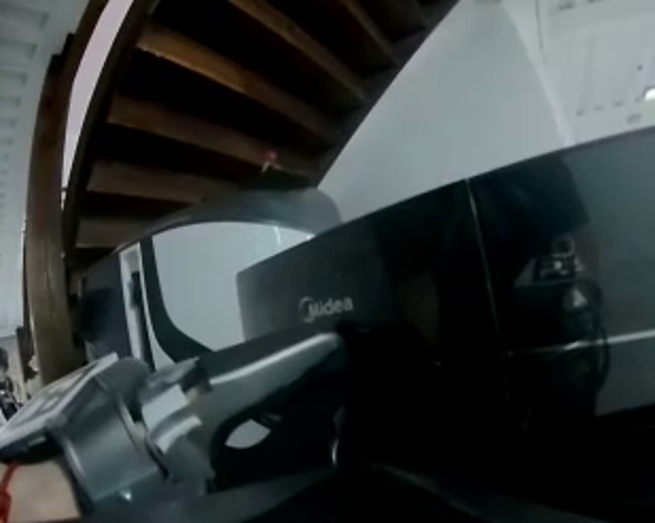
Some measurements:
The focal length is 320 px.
Question: How far is pixel (507, 128) from me, looking through this camera? Tell me briefly.
Answer: Somewhere near 1.48 m.

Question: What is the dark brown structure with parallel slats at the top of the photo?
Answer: A wooden staircase

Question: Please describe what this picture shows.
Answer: A grey gripper is positioned beside a glossy black appliance bearing the Midea logo, with a dark wooden staircase and white walls behind it.

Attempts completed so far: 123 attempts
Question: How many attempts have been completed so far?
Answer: A total of 123 attempts have been completed so far.

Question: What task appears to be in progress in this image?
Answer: Operating a black Midea appliance

